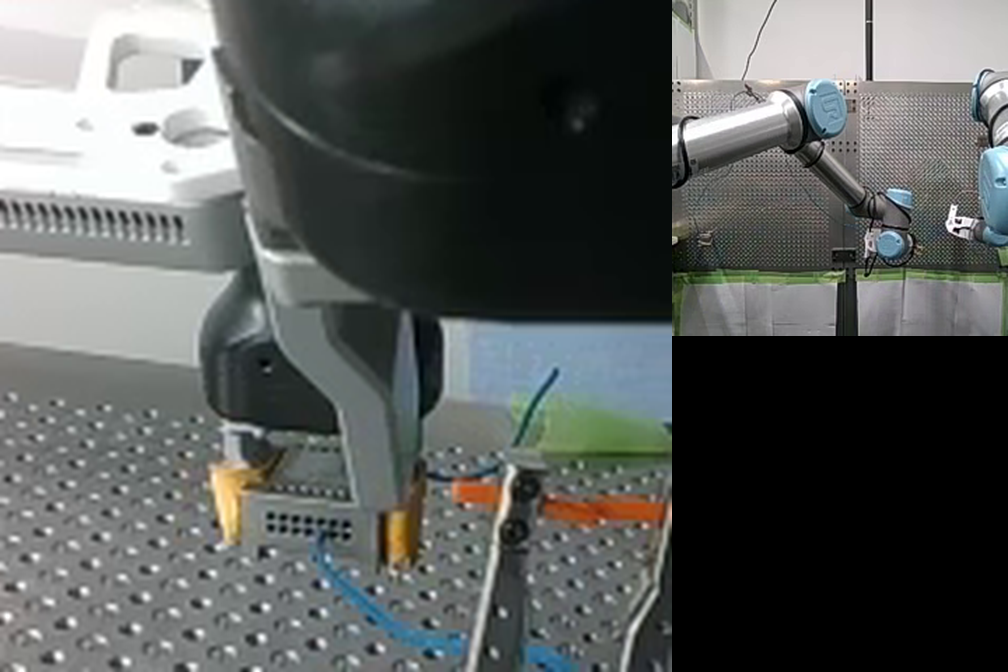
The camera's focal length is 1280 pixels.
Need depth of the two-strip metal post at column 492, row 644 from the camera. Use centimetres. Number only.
18.7
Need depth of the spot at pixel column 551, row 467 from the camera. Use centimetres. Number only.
60.3
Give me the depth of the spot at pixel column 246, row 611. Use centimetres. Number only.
45.1
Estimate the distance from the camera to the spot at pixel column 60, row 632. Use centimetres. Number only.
42.9
